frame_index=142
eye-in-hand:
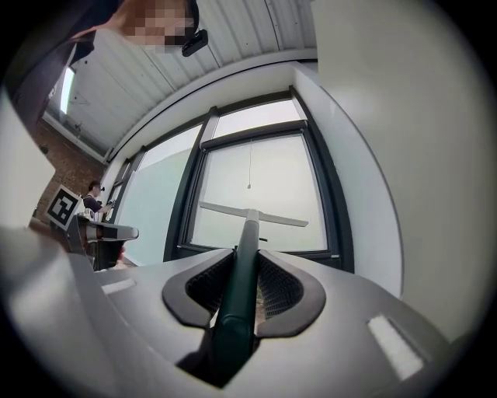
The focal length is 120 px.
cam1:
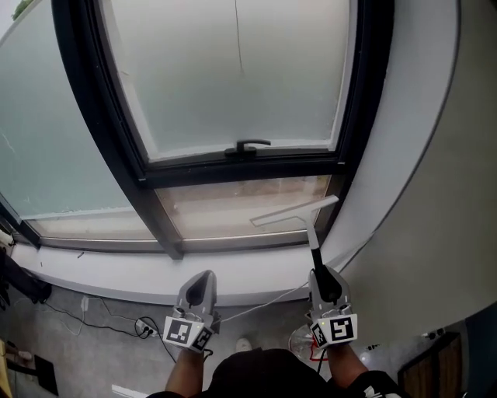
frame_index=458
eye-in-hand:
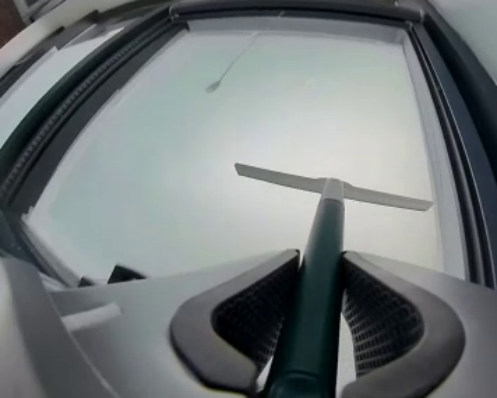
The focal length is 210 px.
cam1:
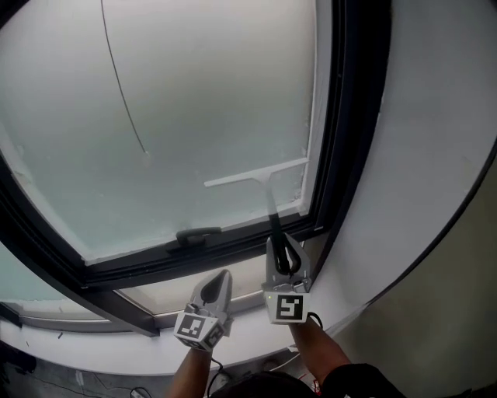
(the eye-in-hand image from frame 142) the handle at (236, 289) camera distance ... 7.3 cm
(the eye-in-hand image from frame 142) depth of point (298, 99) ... 75.7 cm
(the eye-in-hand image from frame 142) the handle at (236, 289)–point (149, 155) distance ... 231.4 cm
